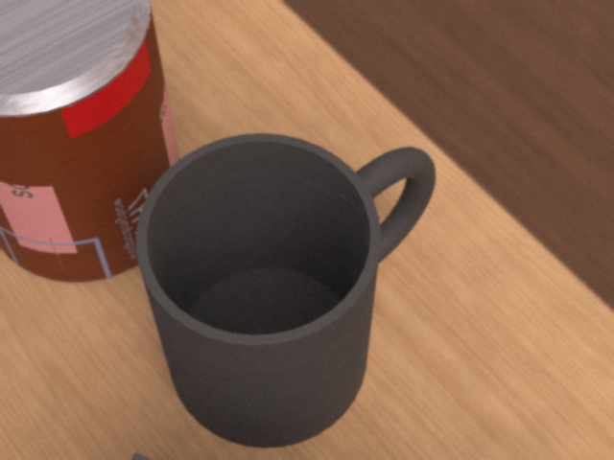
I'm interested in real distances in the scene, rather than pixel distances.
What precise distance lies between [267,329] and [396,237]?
56mm

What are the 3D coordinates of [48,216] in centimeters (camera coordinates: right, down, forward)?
(-8.4, -0.4, 34.8)

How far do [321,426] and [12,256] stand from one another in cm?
12.7

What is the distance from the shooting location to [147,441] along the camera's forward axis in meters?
0.36

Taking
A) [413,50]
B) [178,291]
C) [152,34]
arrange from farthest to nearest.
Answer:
1. [413,50]
2. [178,291]
3. [152,34]

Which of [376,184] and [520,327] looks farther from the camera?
[520,327]

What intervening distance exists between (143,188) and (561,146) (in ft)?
3.54

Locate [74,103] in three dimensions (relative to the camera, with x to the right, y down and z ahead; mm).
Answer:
(-66, -36, 304)

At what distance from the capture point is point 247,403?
0.33 metres

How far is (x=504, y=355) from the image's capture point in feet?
1.24

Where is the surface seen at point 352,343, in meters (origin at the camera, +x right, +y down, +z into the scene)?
(0.014, 0.034, 0.320)

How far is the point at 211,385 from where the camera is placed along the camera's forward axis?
323 mm

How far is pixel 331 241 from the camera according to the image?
0.36 meters

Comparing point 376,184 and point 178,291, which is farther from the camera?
point 178,291

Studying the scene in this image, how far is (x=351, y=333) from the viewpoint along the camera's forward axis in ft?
1.02

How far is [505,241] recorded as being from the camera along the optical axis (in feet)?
1.32

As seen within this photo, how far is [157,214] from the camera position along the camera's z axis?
31.7 centimetres

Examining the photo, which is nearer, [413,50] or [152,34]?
[152,34]

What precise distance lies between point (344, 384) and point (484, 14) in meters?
1.21

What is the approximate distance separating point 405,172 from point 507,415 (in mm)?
96

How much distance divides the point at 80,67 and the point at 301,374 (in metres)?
0.11

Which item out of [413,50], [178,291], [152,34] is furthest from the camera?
[413,50]

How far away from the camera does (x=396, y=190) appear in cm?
41.4
